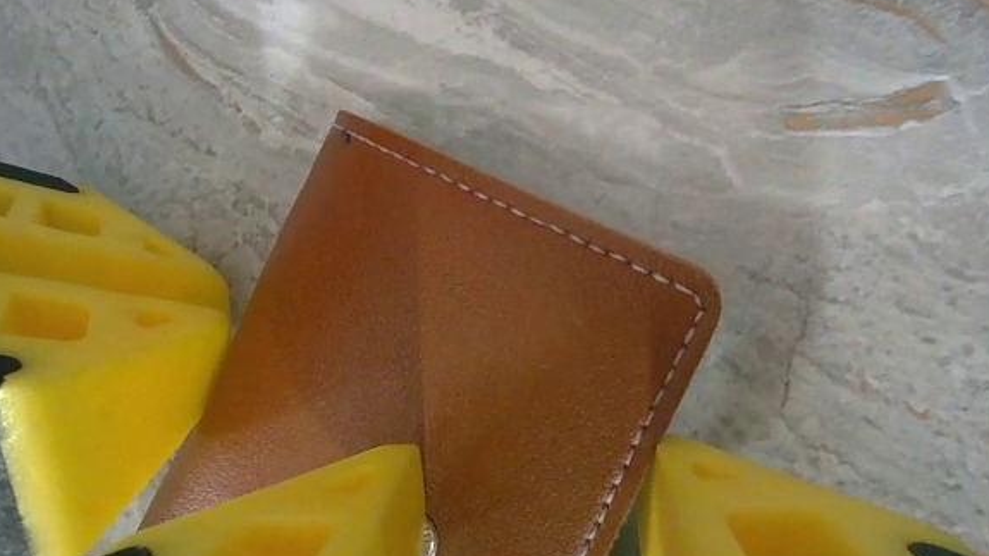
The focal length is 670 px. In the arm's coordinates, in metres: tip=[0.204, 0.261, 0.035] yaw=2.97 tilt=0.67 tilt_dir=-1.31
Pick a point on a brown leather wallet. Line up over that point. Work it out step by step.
Brown leather wallet: pixel (436, 307)
Going straight down, the gripper lands at: (527, 475)
Gap right in the image ≈ -0.012 m
Gap up in the image ≈ 0.023 m
Image right, in the arm's axes = (cos(yaw), sin(yaw)) = (cos(2.97), sin(2.97)) = (-0.985, 0.171)
Image up, in the arm's axes = (-sin(yaw), cos(yaw)) = (-0.171, -0.985)
Move = gap right × image right + gap up × image up = -0.012 × (-0.985, 0.171) + 0.023 × (-0.171, -0.985) = (0.008, -0.025) m
New position = tip + move = (0.204, 0.261) + (0.008, -0.025) = (0.212, 0.236) m
Length of the move = √(0.008² + (-0.025)²) = 0.026 m
Lined up to begin with (within 0.02 m)? 0.026 ≥ 0.02, so no
